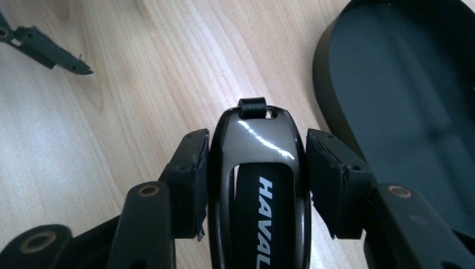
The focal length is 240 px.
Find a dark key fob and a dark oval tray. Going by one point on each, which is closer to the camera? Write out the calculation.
Dark key fob: at (259, 218), depth ≈ 8.6 cm
Dark oval tray: at (394, 59), depth ≈ 22.7 cm
Depths: 8.6 < 22.7
Closer to the camera: dark key fob
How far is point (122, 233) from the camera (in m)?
0.05
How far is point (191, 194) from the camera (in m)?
0.07
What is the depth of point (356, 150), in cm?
18.8
